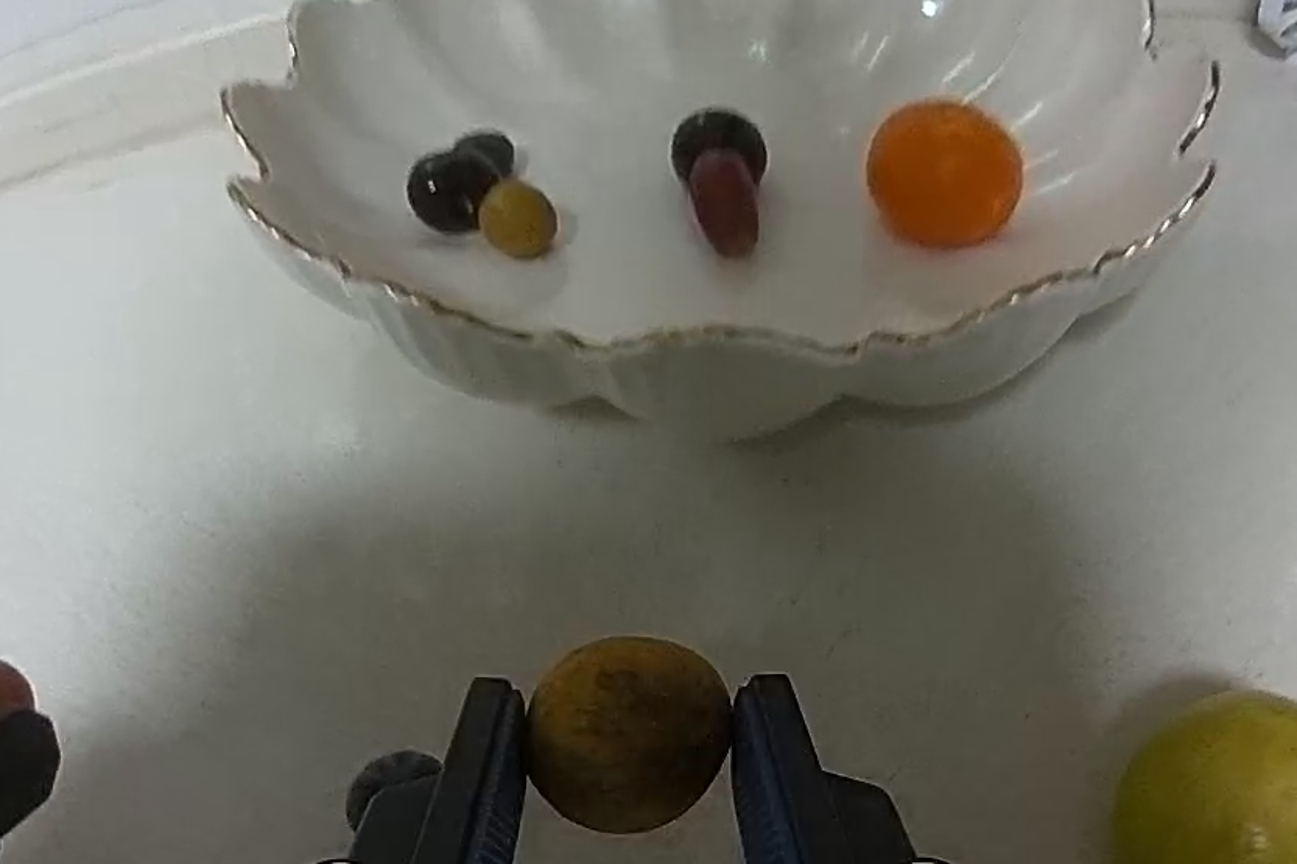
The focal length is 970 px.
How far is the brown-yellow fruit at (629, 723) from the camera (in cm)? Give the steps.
Actual size ≈ 2.5 cm
Opposite edges: (629, 637), (629, 832)
Size in the image = 832 - 637 = 195 px
Distance = focal length · actual size / size in the image = 970 · 2.5 / 195 = 12.4 cm
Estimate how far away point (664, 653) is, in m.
0.122
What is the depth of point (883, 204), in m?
0.265
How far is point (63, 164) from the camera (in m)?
0.393
